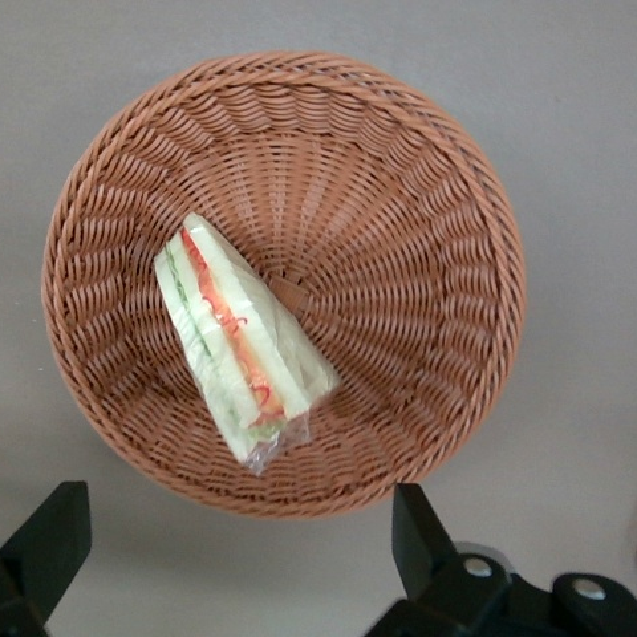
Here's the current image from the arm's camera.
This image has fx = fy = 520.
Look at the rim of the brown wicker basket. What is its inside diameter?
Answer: 272 millimeters
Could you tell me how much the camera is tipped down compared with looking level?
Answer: 74°
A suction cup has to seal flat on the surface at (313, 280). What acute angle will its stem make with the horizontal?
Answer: 83°
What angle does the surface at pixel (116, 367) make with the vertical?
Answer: 31°
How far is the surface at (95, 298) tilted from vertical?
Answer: 30°
